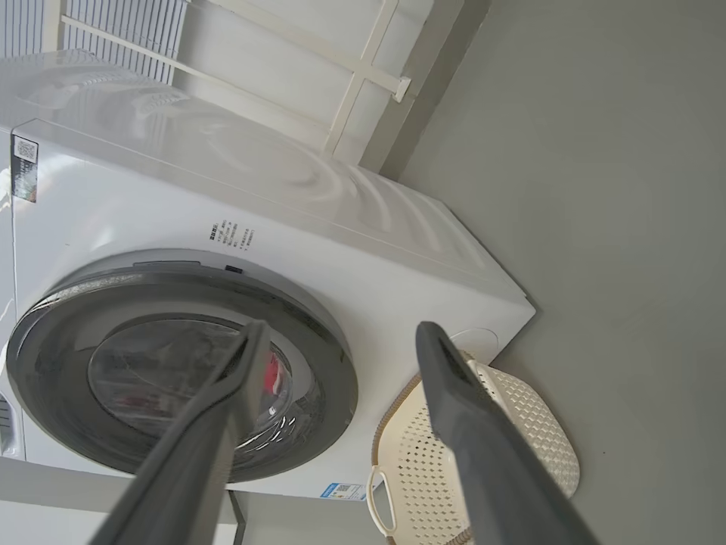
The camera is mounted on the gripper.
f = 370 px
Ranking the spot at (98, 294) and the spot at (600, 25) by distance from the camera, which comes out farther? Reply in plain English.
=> The spot at (600, 25) is more distant.
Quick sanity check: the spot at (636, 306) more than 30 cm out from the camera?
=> yes
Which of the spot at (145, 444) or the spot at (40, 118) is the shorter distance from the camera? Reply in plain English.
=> Should be the spot at (40, 118).
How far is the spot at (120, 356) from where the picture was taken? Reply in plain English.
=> 48.9 cm, roughly.
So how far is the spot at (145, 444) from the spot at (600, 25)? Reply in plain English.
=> It comes to 103.6 cm.
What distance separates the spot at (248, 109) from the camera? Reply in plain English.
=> That's 112.7 cm.
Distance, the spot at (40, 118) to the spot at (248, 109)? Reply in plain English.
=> Straight line: 84.0 cm.
